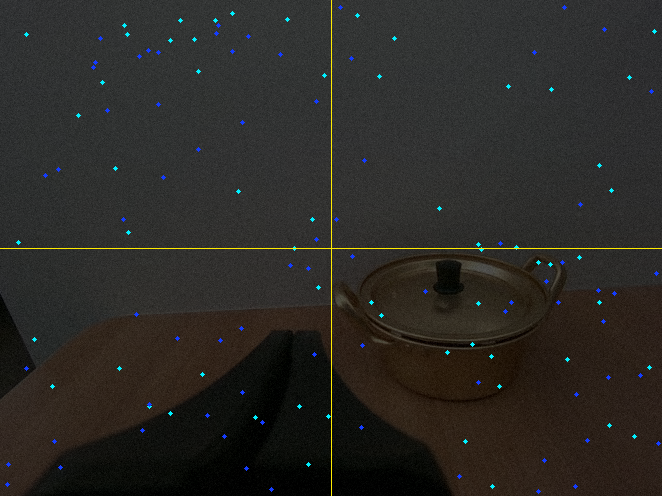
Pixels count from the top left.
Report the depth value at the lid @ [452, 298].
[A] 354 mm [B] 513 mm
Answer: [A] 354 mm
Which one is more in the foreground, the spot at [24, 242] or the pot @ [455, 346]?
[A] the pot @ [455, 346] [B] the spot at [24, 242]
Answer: [A] the pot @ [455, 346]
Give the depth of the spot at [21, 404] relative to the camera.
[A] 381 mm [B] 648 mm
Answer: [A] 381 mm
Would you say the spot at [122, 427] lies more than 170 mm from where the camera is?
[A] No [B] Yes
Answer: [B] Yes
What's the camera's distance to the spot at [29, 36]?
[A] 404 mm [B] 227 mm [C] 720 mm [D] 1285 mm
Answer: [A] 404 mm
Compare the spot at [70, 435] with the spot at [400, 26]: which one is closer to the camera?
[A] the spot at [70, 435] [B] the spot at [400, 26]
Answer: [A] the spot at [70, 435]
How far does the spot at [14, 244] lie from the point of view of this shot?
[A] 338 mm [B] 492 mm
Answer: [B] 492 mm
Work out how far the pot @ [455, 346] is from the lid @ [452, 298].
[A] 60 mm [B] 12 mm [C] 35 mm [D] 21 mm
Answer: [A] 60 mm
